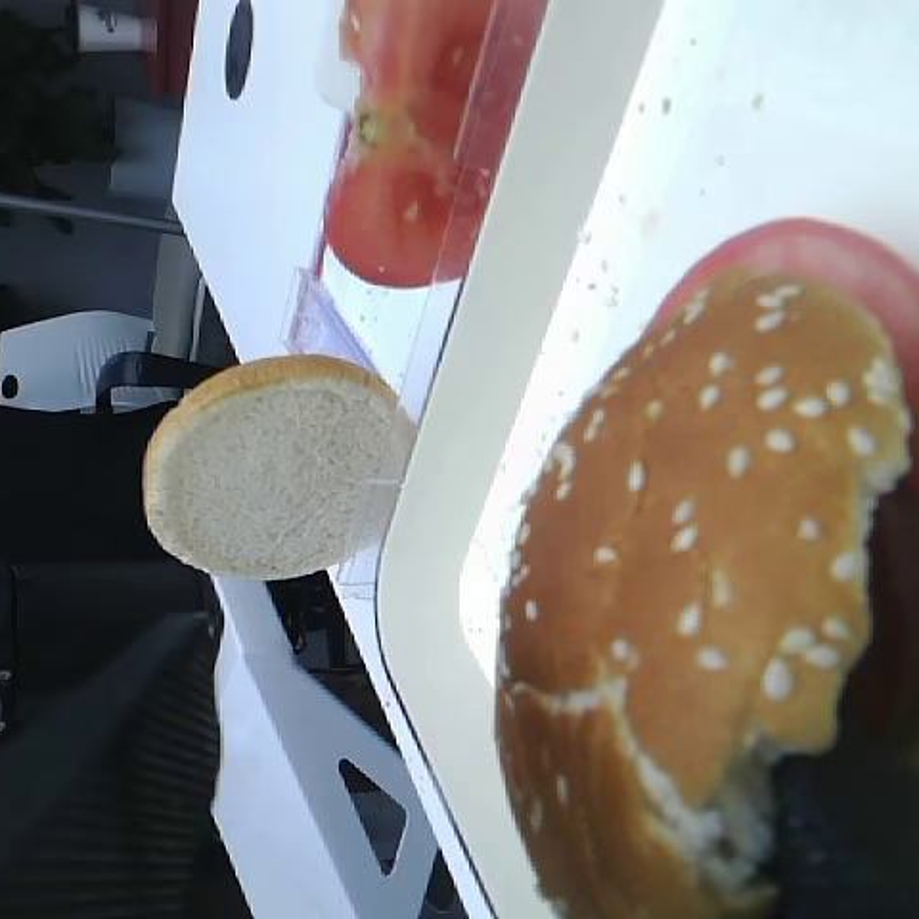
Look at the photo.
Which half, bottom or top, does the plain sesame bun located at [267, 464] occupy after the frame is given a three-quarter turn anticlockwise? top
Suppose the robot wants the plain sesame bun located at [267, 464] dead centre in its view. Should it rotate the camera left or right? left
